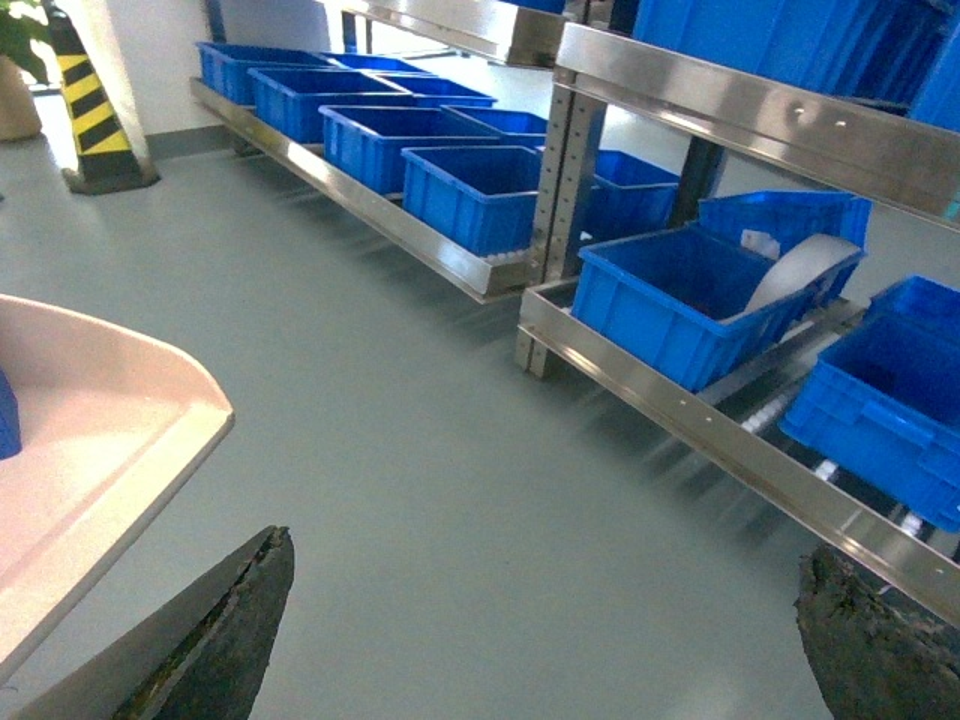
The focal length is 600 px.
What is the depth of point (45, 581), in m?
0.222
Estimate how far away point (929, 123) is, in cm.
75.2
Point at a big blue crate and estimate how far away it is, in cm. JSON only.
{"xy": [654, 293], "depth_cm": 117.7}
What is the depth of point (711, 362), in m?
1.159
